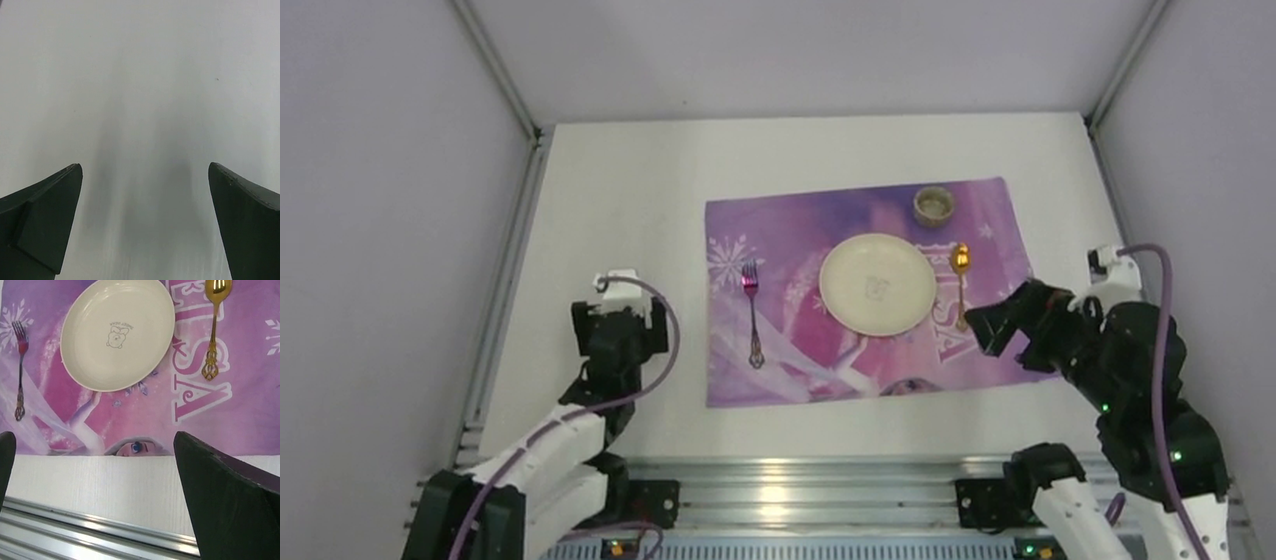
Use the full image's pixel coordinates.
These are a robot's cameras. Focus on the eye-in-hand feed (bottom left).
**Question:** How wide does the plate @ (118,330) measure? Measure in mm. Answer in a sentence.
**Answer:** From the image, the width of the plate @ (118,330) is estimated at 197mm.

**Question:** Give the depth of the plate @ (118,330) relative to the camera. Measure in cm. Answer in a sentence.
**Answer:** Looking through the camera, the plate @ (118,330) is about 43.6cm away.

